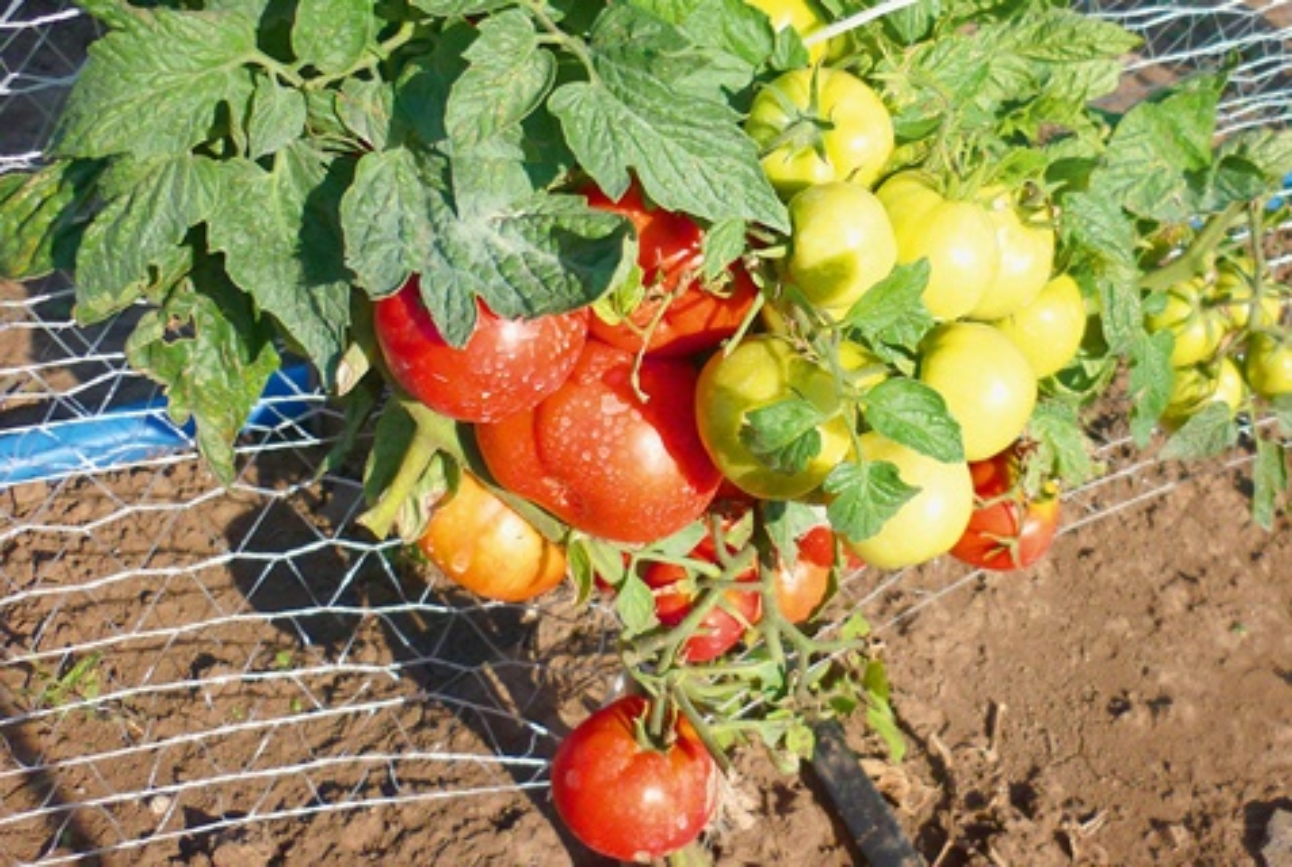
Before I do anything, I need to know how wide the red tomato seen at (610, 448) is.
89 millimetres or so.
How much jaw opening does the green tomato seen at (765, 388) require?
59 millimetres or so.
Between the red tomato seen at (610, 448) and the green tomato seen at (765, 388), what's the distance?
About 75 millimetres, straight-line.
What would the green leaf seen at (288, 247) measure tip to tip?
Estimated 77 millimetres.
